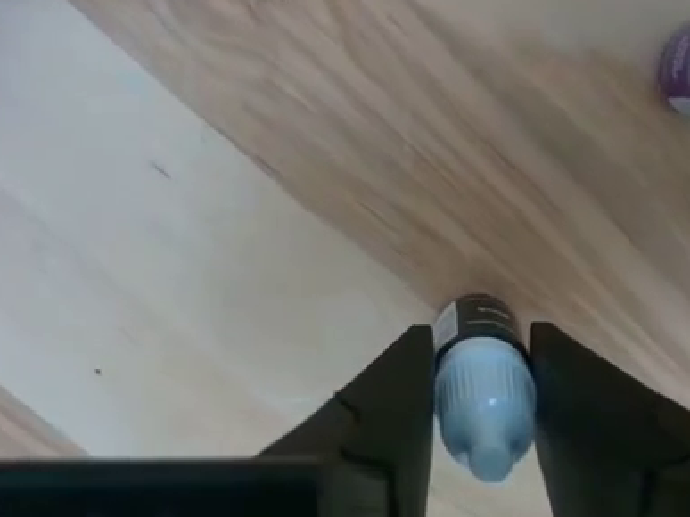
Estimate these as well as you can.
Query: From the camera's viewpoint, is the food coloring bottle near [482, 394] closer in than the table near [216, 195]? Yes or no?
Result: Yes
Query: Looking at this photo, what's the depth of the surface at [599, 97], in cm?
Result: 10.8 cm
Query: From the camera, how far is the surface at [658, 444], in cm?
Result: 5.9 cm
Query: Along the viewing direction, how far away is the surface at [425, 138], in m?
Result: 0.118 m
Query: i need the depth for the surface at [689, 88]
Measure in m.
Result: 0.092 m
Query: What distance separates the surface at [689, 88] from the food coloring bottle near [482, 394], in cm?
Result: 6.4 cm
